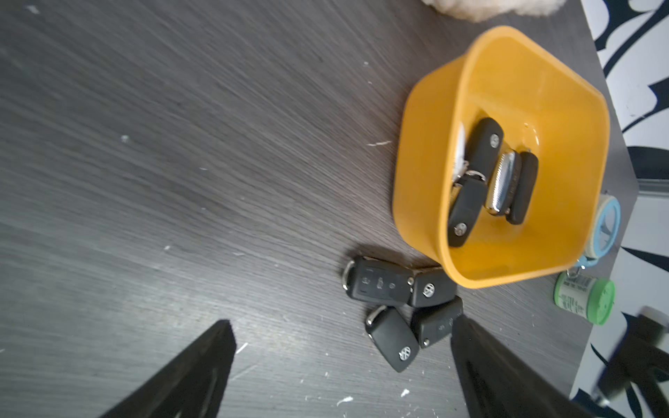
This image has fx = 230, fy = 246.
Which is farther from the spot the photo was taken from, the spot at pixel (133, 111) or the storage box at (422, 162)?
The storage box at (422, 162)
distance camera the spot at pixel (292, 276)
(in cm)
Approximately 17.3 centimetres
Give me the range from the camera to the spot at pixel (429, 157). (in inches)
Approximately 6.1 inches
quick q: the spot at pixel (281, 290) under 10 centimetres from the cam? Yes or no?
No
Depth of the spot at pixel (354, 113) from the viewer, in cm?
Approximately 18.1 centimetres
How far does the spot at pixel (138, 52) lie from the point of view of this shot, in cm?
Approximately 12.1 centimetres
